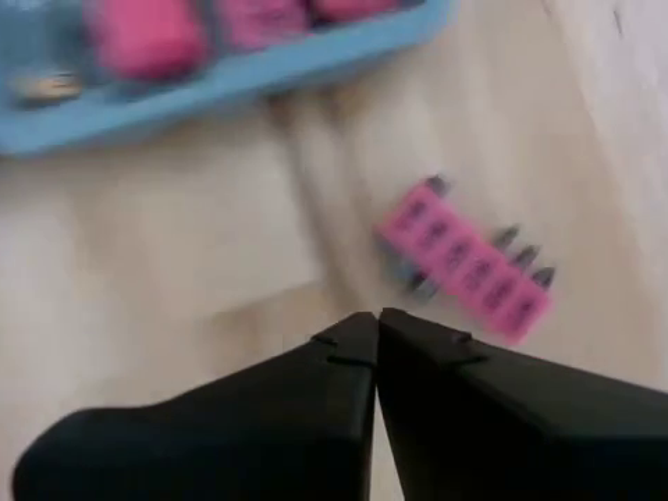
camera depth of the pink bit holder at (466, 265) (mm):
125
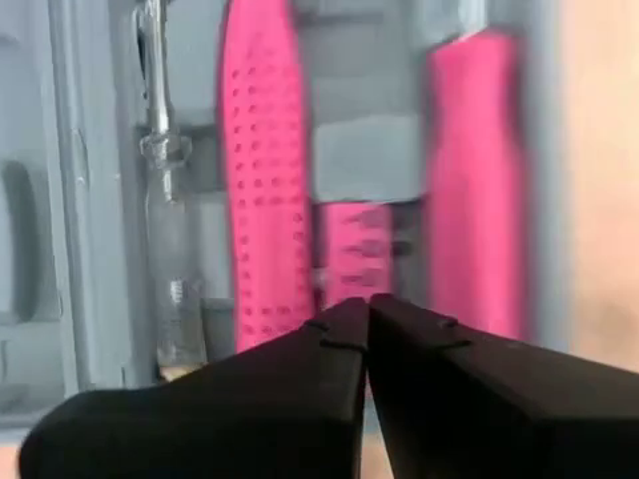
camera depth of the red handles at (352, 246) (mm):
112
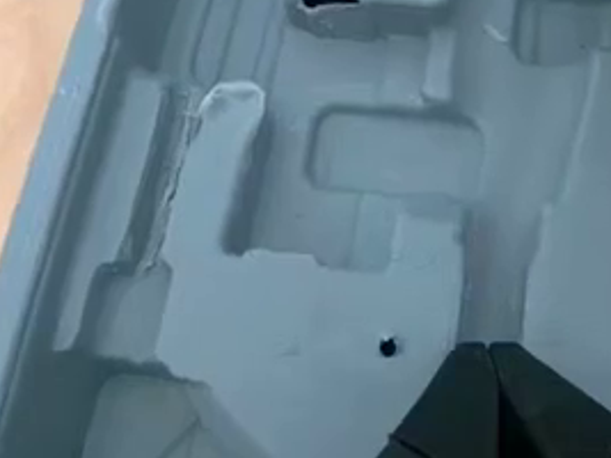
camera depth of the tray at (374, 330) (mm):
118
